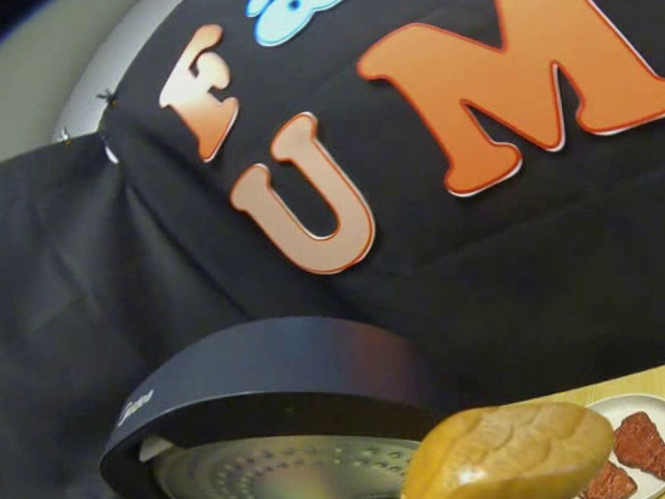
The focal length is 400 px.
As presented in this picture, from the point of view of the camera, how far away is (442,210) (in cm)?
57.9

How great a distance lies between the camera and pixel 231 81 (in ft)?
2.444

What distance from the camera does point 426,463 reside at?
6.6 centimetres

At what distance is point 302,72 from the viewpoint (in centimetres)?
63.7

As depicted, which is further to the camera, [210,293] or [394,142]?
[210,293]

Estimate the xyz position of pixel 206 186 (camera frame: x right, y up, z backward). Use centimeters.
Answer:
(-31.6, 18.6, -91.5)

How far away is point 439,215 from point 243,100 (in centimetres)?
49.8

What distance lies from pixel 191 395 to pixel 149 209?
1.092 meters

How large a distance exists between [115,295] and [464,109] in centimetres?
85.9

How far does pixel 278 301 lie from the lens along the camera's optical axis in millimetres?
932

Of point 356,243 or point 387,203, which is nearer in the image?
point 387,203

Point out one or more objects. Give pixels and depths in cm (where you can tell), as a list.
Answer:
- open rice cooker [270, 434]
- wooden spoon [501, 489]: 5.0 cm

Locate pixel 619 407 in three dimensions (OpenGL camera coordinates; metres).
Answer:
(0.377, -0.228, -0.367)

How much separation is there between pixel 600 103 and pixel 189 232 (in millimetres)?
955

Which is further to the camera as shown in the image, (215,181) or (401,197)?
(215,181)

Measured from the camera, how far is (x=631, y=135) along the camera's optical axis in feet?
1.219

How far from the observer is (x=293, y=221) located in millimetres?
780

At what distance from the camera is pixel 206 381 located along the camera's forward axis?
118mm
